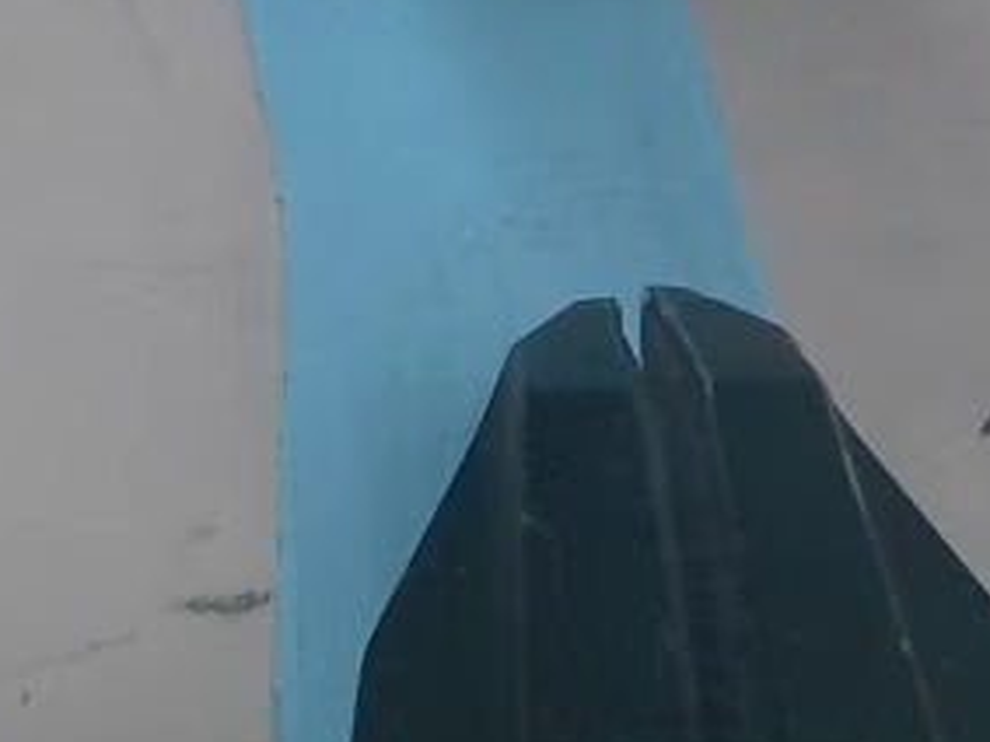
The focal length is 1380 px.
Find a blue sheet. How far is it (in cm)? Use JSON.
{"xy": [488, 96], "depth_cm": 11.1}
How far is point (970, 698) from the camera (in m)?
0.063
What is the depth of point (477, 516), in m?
0.072
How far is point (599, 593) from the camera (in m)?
0.066
